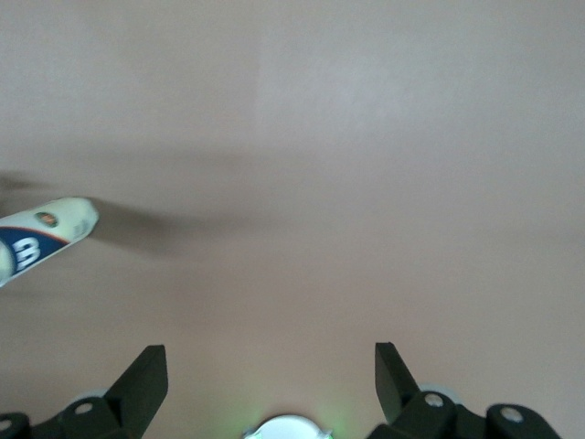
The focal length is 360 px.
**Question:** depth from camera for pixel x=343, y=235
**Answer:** 62 cm

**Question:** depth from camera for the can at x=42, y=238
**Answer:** 47 cm

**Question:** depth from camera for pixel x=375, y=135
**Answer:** 58 cm

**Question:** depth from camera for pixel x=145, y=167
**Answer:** 59 cm

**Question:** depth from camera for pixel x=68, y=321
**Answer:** 66 cm

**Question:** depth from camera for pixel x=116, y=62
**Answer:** 54 cm

